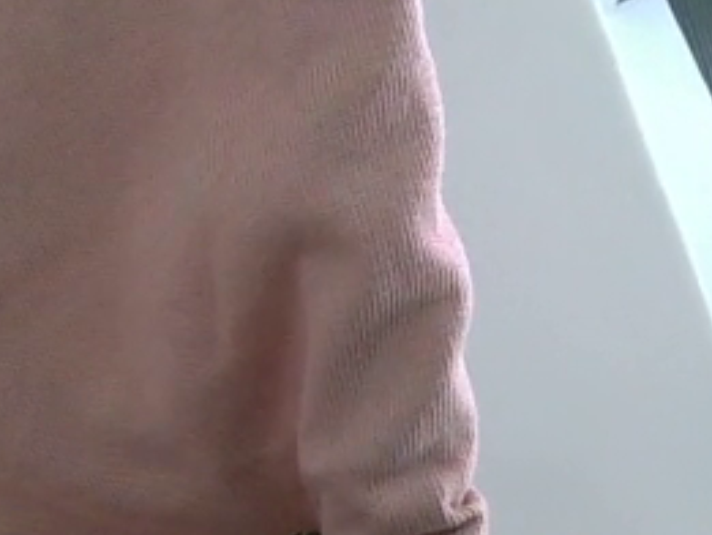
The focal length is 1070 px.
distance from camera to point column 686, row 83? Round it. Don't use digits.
Two hundred five centimetres.

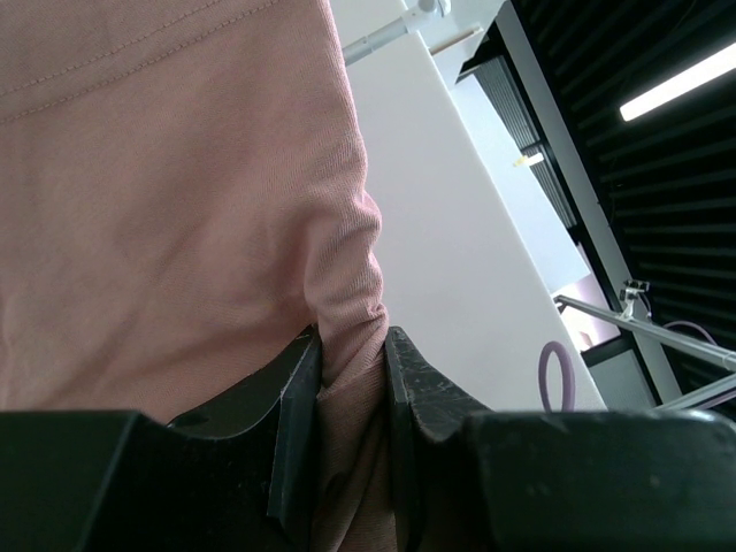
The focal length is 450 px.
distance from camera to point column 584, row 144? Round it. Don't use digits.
Three hundred forty-one centimetres.

